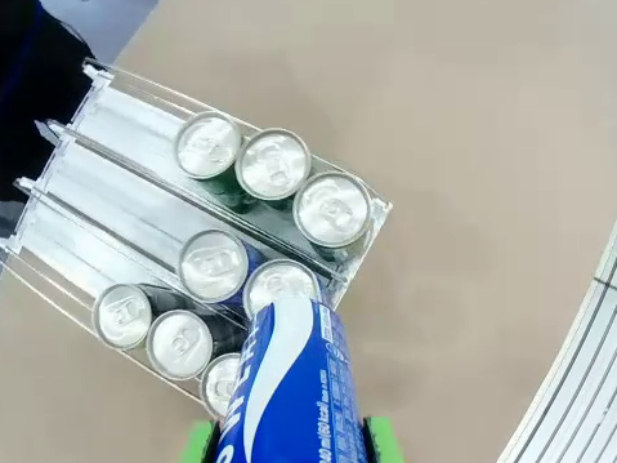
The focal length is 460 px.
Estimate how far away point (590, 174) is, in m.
0.412
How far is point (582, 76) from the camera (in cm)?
41.4
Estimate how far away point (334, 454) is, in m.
0.114
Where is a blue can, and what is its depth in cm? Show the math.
Position in the image: (218, 261)
Edges: (201, 299), (232, 235)
Size in the image = sqrt((232 - 201)^2 + (299 - 235)^2) = 71 px
Real size: about 4.9 cm
Depth = focal length * real size / size in the image = 460 * 4.9 / 71 = 31.7 cm
